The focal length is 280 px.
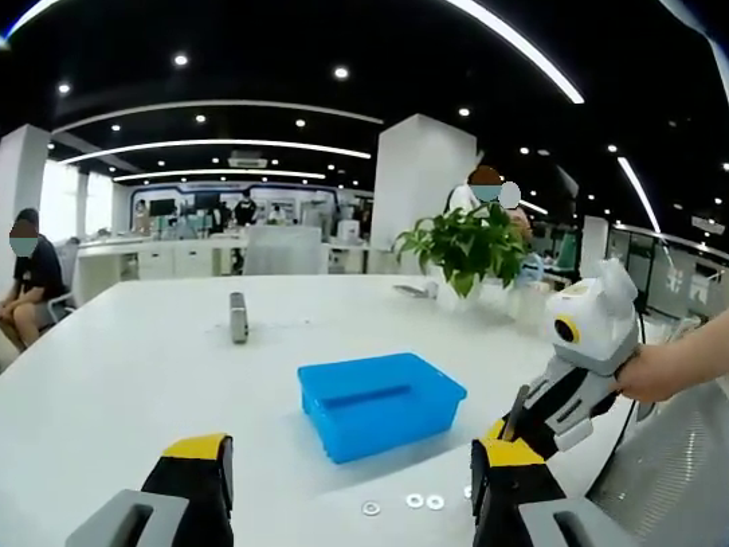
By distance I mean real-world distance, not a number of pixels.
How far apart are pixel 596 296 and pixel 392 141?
372.4cm

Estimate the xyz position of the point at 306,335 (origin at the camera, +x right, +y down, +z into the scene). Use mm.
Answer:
(-116, 124, 550)

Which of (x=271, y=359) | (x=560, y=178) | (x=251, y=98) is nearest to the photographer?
(x=271, y=359)

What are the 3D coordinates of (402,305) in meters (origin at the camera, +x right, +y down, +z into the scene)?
(0.113, 0.095, 0.835)

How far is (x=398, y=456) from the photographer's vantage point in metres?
0.24

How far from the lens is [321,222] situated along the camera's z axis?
12.689 feet

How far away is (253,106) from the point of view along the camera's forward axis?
323.8cm

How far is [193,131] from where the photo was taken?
363.0 centimetres

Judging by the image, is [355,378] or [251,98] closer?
[355,378]

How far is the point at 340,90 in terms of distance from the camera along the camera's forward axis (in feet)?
9.61

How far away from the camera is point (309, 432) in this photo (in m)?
0.27

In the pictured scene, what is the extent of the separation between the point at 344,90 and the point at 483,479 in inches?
144.83

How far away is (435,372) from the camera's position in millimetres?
336

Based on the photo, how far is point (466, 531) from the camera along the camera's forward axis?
14.7cm

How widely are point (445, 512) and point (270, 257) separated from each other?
66.19 inches

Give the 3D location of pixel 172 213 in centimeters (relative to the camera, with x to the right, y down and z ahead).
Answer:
(-352.5, -121.6, 429.1)

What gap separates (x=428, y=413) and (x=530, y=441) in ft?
0.40

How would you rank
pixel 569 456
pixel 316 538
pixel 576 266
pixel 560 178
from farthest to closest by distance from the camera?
pixel 560 178, pixel 576 266, pixel 569 456, pixel 316 538

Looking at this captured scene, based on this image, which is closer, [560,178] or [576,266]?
[576,266]

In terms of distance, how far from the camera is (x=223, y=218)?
4.72 meters

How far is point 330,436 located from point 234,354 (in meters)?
0.28

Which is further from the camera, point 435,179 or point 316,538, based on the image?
point 435,179

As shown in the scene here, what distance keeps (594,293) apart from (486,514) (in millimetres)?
183
